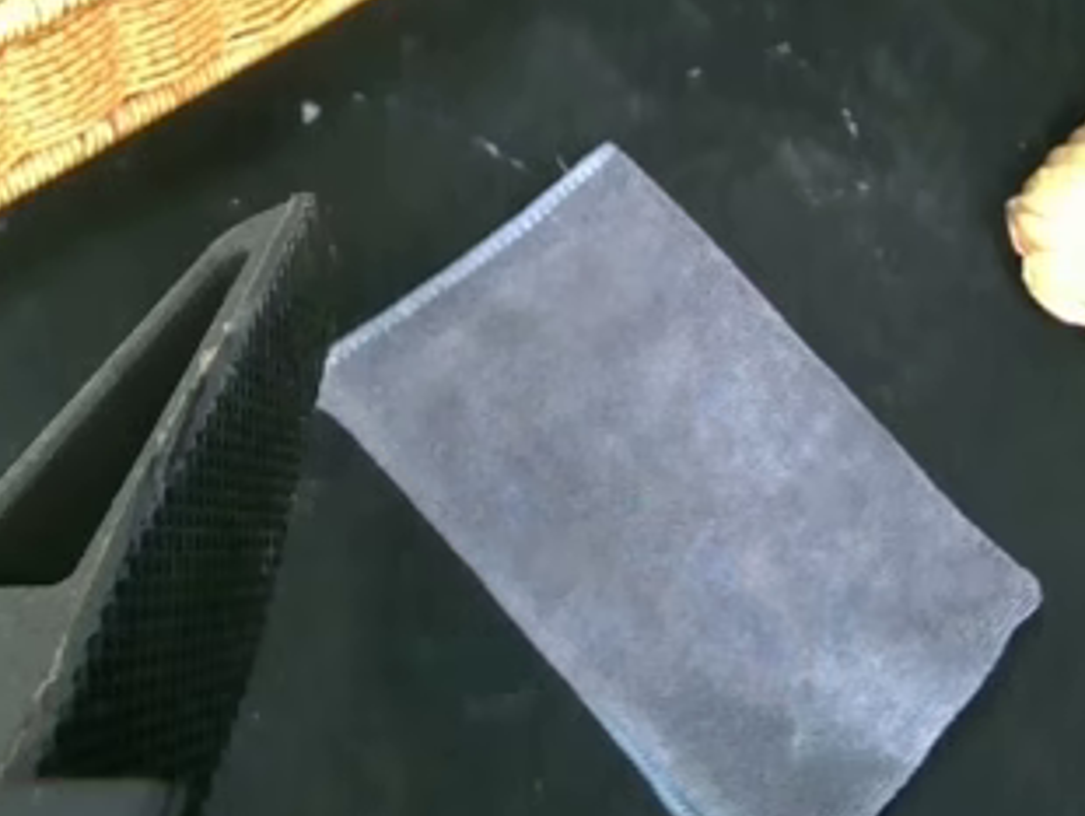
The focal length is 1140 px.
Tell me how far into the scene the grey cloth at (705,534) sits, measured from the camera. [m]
0.296 m
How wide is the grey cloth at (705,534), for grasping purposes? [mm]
112 mm
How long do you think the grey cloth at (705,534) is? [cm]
17.8 cm
